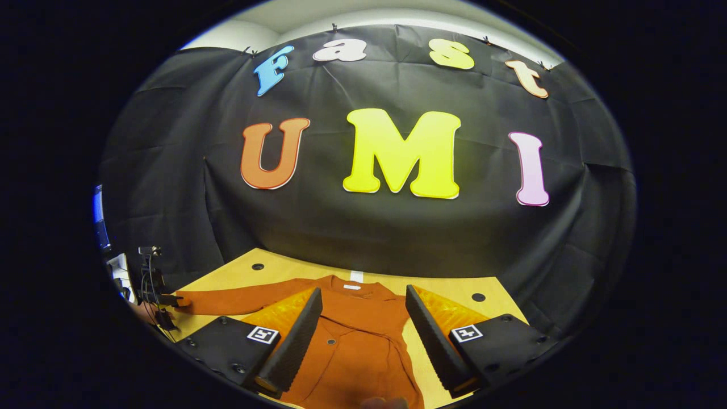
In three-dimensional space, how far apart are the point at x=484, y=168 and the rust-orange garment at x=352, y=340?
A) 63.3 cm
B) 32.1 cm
A

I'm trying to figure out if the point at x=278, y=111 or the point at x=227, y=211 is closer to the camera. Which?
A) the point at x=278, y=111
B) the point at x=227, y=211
A

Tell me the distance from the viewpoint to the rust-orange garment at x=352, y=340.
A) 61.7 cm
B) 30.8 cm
B

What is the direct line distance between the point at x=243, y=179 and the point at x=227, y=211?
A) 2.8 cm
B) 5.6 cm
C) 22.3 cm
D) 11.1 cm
C

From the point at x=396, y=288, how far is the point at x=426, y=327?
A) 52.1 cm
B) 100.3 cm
A

